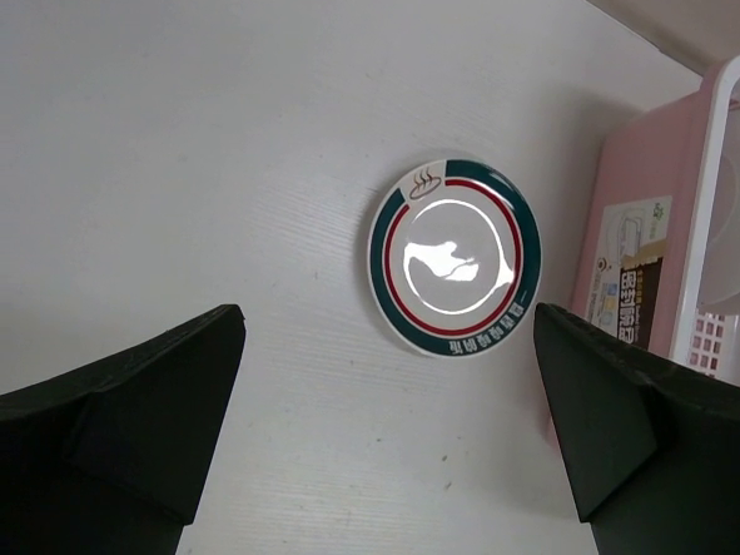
- gripper lateral delta to the label seen at (632, 273) (centimeters; count left as positive): -21
